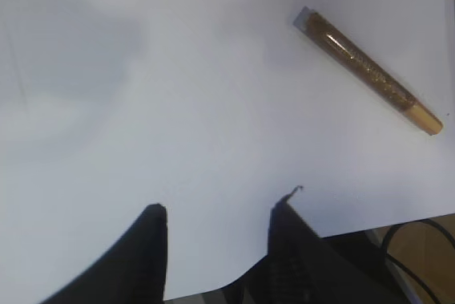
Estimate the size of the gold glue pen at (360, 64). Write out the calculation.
Actual span ~ 13.4 cm
Opposite edges: (300, 14), (439, 131)
Apparent span = sqrt((439 - 300)**2 + (131 - 14)**2) = 182 px
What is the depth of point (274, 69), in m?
0.265
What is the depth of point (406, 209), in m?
0.309
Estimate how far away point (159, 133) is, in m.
0.258
